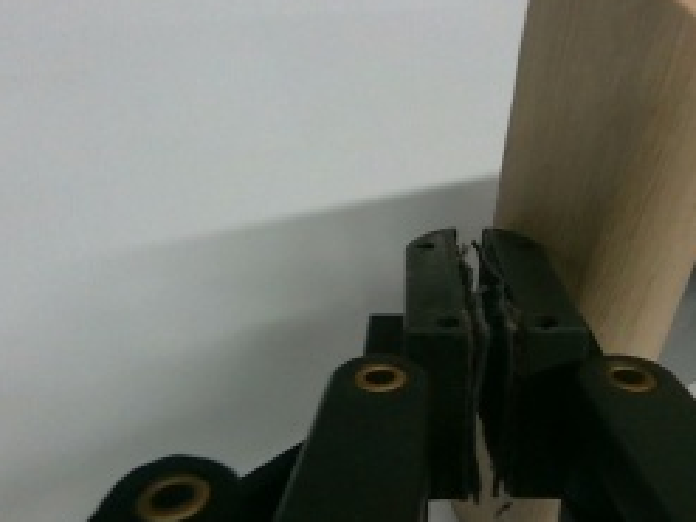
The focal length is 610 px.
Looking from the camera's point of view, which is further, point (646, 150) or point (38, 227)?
point (38, 227)

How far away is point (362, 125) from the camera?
21.3 cm

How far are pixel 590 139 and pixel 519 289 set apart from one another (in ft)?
0.08

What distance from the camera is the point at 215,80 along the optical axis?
213mm

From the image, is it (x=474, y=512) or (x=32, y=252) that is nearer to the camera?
(x=474, y=512)

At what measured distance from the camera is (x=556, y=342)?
0.07 metres

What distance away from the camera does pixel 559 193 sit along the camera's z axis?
0.09 m

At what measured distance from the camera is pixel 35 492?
13.5 cm

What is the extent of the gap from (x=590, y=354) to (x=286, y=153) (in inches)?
5.65

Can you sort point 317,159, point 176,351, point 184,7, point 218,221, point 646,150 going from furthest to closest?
point 184,7 > point 317,159 > point 218,221 > point 176,351 > point 646,150

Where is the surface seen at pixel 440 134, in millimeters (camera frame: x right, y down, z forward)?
(34, -46, 219)

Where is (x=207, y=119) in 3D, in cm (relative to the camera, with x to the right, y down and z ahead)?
(-4.5, -4.6, 20.2)

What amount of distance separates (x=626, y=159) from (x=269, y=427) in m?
0.11

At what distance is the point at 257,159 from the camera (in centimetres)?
19.7

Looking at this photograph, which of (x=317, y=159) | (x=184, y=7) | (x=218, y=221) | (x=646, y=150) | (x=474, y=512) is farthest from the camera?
(x=184, y=7)

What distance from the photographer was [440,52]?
24.5 centimetres

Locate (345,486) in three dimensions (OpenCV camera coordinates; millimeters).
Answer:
(0, 20, 55)

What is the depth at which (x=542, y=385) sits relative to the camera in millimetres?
74

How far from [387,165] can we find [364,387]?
0.474 ft

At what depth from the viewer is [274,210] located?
0.613 ft

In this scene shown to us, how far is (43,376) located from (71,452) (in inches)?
0.79

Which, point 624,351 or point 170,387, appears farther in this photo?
point 170,387

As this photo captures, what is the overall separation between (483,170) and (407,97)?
41mm
